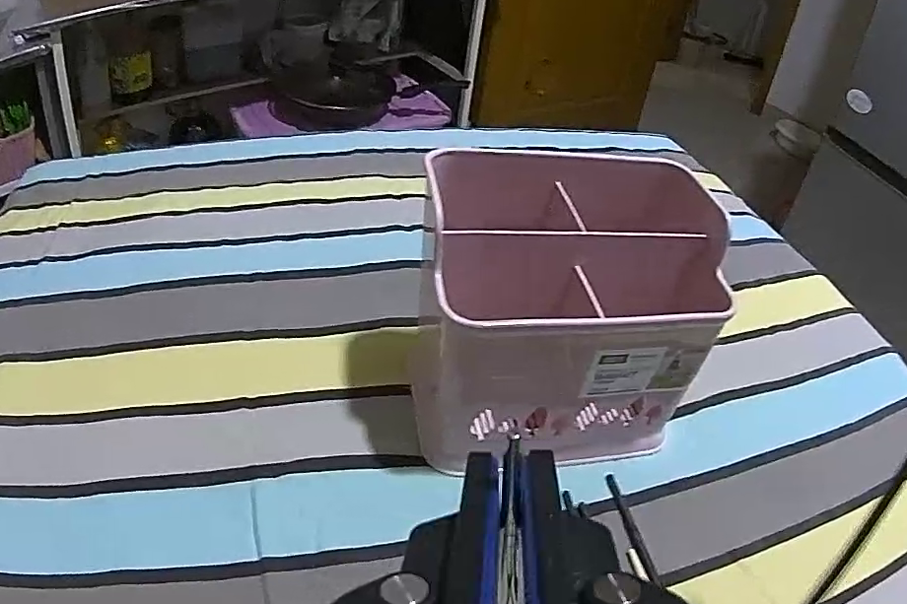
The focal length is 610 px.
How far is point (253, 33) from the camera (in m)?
1.40
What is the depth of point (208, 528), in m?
0.26
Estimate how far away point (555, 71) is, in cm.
182.9
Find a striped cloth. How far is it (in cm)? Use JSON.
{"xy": [161, 429], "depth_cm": 29.7}
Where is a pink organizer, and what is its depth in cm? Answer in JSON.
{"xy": [577, 300], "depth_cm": 29.6}
